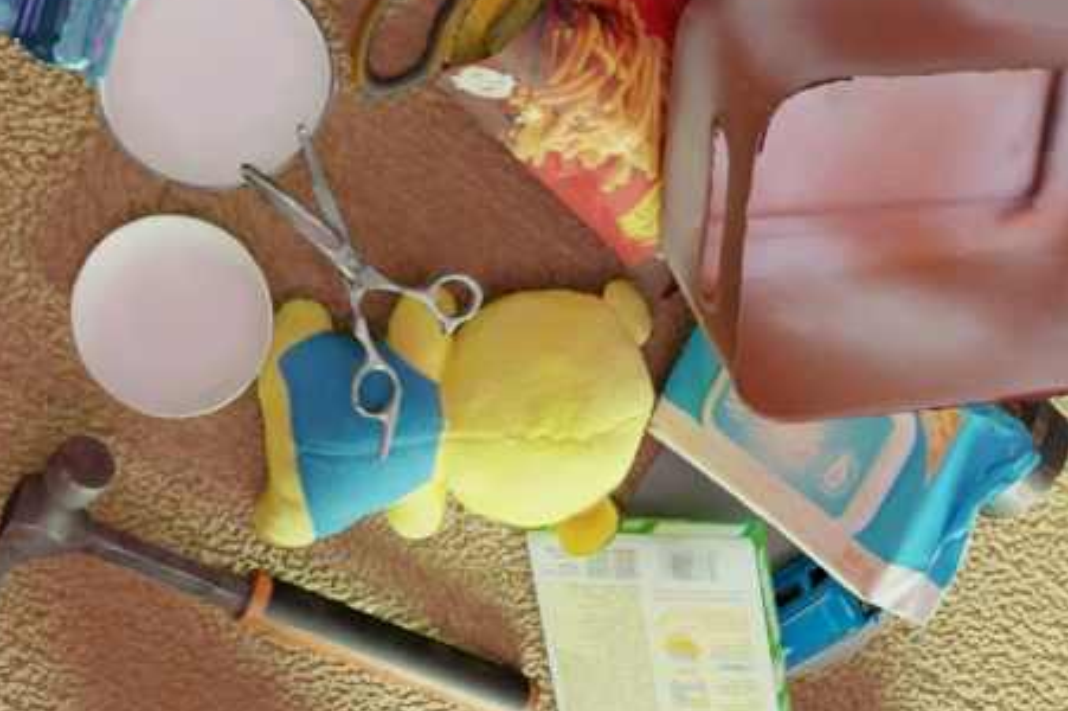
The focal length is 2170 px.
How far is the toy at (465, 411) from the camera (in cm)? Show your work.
Edges: (260, 416), (655, 398)
Actual span across the view ≈ 20.7 cm
Span in pixels = √((655 - 260)² + (416 - 398)²) = 395 px
Distance = focal length · actual span / span in pixels = 2170 · 20.7 / 395 = 113.7 cm
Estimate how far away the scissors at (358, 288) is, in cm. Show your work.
Edges: (247, 162), (386, 457)
Actual span across the view ≈ 16.0 cm
Span in pixels = √((386 - 247)² + (457 - 162)²) = 326 px
Distance = focal length · actual span / span in pixels = 2170 · 16.0 / 326 = 106.5 cm
